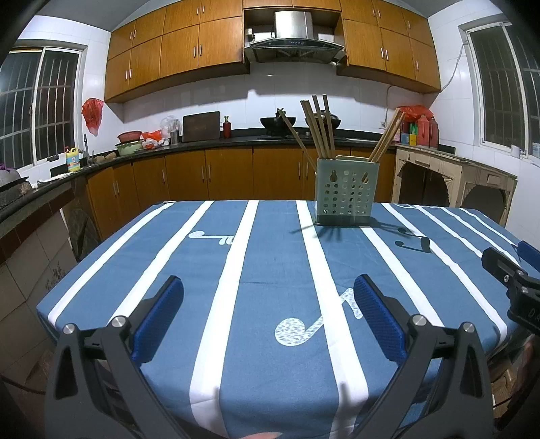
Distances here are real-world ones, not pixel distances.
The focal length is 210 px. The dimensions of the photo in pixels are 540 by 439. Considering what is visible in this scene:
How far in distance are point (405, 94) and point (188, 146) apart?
238.1cm

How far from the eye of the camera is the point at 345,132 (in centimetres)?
192.0

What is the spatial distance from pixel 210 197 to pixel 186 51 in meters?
1.437

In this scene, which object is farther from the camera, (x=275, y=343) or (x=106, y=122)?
(x=106, y=122)

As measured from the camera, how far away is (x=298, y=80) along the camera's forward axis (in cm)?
174.1

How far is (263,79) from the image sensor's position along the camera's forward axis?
1.753 m

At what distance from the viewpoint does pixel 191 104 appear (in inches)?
73.68

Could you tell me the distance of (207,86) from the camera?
5.888 ft

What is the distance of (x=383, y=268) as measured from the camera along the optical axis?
291mm

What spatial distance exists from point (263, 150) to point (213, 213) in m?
1.126

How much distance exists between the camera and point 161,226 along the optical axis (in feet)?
1.453

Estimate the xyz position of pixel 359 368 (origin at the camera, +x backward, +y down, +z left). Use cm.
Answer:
(-14.8, 14.2, -8.7)

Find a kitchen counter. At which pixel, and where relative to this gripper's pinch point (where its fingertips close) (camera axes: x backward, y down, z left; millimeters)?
[202,144], offset (-1456, -671, 561)

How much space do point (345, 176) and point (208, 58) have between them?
1799 mm

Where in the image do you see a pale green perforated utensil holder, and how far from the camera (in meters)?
(345,194), 0.411 meters

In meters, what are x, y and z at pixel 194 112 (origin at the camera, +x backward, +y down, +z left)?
(-1.906, -1.158, 0.805)

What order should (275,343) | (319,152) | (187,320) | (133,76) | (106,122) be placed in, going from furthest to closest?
(106,122), (133,76), (319,152), (187,320), (275,343)

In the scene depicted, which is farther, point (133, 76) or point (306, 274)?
point (133, 76)

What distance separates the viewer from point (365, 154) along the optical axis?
4.840ft
